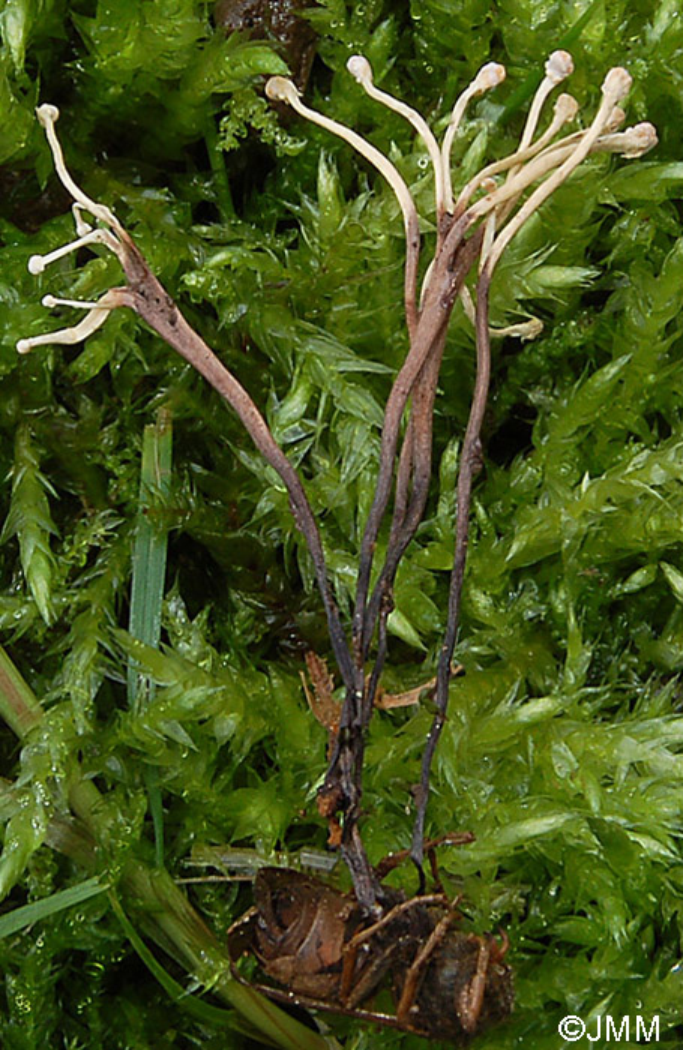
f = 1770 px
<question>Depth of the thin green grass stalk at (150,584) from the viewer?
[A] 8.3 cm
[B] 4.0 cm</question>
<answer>A</answer>
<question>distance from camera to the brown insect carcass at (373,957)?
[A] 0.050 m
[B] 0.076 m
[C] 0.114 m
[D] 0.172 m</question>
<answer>B</answer>
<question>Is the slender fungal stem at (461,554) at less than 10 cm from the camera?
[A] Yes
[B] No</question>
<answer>A</answer>
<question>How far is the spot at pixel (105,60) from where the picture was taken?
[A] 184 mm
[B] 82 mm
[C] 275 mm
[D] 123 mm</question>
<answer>B</answer>
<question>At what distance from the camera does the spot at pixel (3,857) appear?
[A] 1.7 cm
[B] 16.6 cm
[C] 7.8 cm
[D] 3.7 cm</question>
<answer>C</answer>
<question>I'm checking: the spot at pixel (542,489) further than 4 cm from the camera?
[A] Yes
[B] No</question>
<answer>A</answer>
